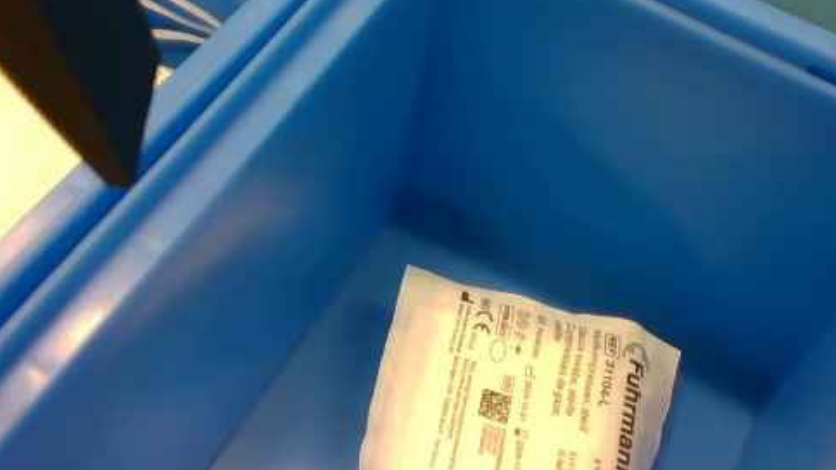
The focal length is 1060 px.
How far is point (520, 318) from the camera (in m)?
0.297
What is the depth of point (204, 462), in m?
0.288
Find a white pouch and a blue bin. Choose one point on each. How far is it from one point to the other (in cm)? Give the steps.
White pouch: at (517, 415), depth ≈ 28.5 cm
Blue bin: at (512, 102), depth ≈ 30.2 cm
Difference across the image ≈ 8.5 cm
Depth difference = 30.2 - 28.5 = 1.7 cm
Straight-line distance = √(difference across the image² + depth difference²) = √(8.5² + 1.7²) = 8.7 cm
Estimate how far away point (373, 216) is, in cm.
33.5
